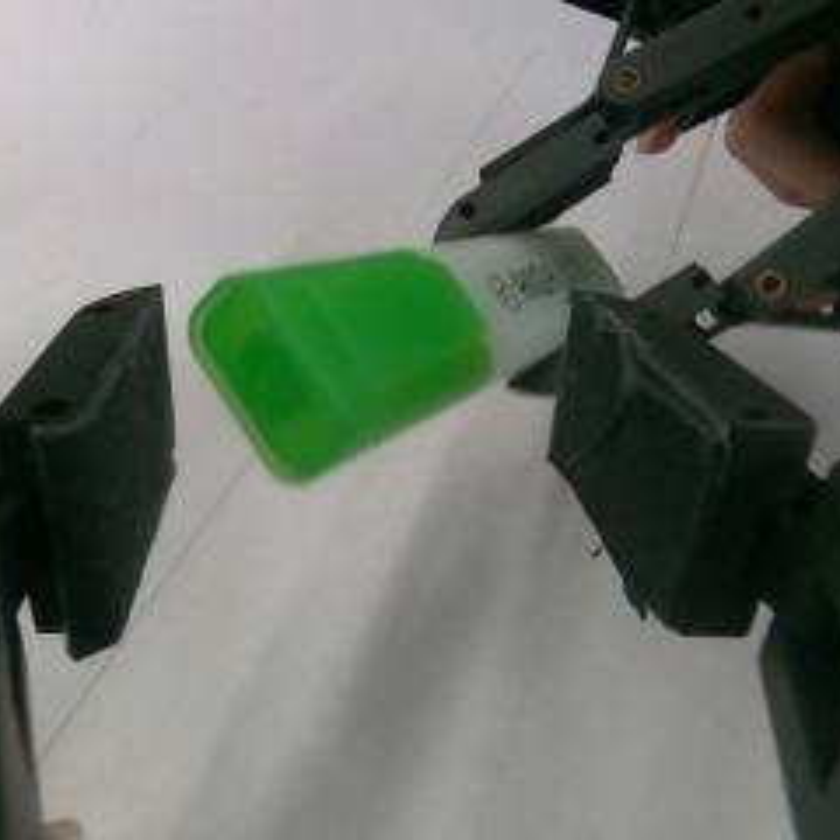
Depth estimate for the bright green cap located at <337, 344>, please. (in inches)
Maybe 3.8 in.
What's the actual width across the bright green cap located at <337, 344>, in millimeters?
Somewhere near 24 mm.
